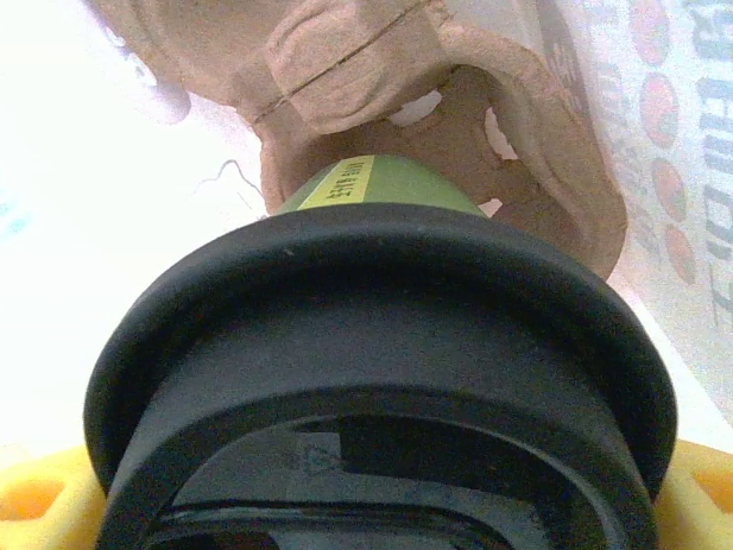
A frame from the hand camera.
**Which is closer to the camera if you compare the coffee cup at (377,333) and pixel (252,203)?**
the coffee cup at (377,333)

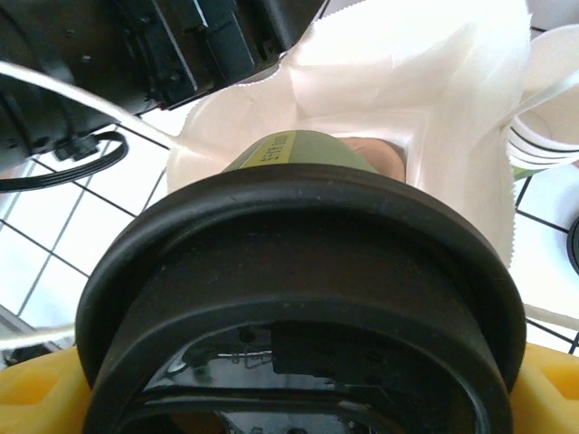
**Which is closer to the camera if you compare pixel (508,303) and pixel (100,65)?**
pixel (508,303)

